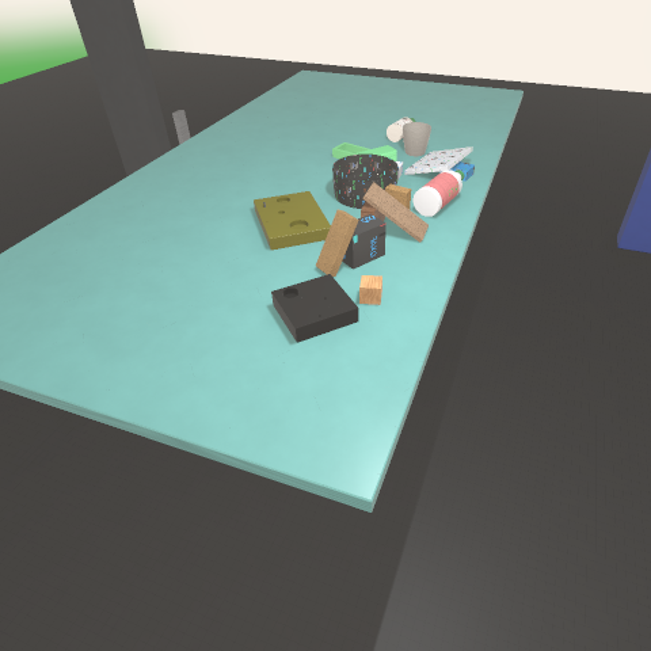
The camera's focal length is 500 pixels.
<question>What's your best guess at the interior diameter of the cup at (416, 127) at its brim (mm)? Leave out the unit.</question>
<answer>78</answer>
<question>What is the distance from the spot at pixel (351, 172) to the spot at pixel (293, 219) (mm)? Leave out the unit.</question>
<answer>281</answer>
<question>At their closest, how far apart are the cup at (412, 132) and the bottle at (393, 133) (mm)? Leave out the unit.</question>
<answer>43</answer>
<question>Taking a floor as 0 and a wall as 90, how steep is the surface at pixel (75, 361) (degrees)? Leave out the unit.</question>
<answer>0</answer>
